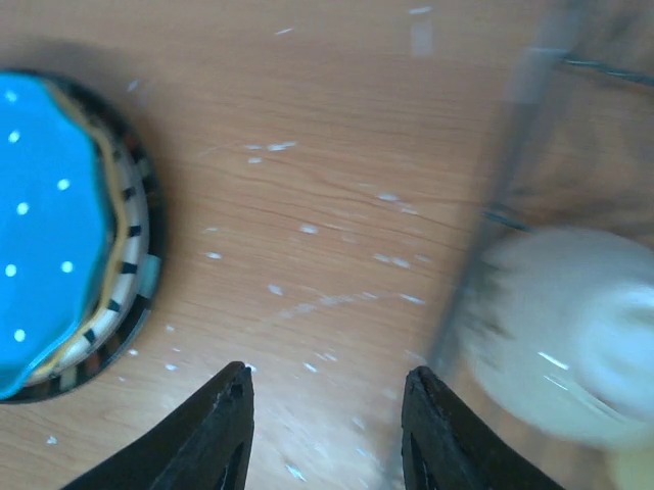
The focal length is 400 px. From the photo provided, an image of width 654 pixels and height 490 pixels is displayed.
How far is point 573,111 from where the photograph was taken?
24.8cm

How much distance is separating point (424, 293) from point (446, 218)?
0.050m

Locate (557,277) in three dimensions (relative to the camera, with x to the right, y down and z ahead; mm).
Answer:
(107, 16, 184)

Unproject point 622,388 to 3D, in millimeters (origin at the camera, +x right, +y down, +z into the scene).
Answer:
(125, 61, 167)

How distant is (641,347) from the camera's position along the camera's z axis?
0.166 meters

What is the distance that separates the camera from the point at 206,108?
276 millimetres

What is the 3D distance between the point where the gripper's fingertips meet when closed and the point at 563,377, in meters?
0.135

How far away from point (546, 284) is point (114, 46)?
1.043ft

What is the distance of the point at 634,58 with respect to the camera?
24.4 cm

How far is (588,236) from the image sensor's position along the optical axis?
0.201 metres

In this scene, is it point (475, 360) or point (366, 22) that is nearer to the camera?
point (475, 360)

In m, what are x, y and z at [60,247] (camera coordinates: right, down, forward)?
(-0.153, 0.003, 0.228)

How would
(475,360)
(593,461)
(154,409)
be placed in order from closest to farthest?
(475,360), (593,461), (154,409)

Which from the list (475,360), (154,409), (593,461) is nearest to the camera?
(475,360)

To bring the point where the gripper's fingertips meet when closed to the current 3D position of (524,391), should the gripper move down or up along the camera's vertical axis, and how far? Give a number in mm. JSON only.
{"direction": "down", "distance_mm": 39}

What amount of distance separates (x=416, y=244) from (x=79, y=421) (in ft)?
0.884

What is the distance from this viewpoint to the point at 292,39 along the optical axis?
0.270 meters

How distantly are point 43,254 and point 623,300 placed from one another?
0.298 m

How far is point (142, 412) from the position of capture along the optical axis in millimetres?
279

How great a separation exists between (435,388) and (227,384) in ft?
0.133

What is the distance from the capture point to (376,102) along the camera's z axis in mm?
263

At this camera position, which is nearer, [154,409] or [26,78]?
[26,78]

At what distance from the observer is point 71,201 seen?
229mm

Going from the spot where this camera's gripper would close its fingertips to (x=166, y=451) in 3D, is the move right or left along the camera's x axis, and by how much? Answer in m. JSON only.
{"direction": "left", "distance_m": 0.024}

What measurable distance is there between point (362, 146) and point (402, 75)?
0.053m

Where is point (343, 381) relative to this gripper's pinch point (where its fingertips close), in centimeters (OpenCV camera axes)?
(1.0, 5.8, 16.7)

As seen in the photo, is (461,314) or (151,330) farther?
(151,330)
